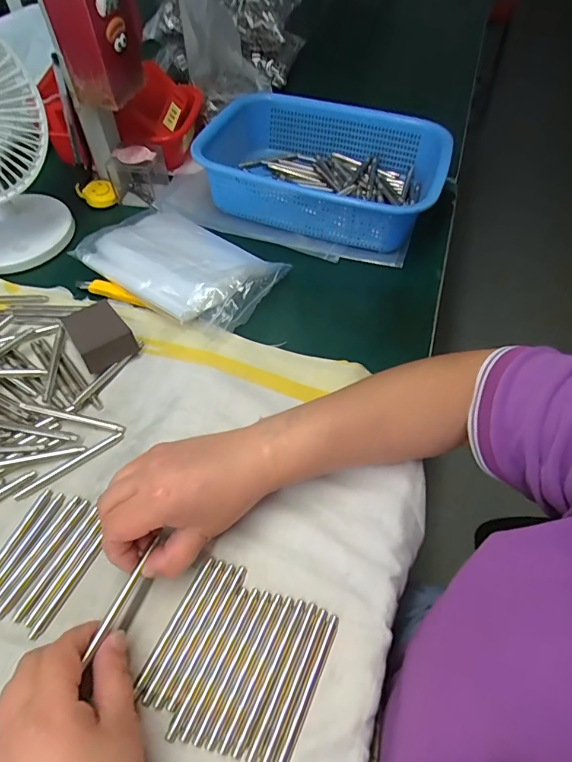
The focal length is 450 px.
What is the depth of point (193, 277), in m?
0.477
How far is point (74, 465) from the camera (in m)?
0.375
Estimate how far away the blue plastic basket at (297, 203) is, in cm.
56.0
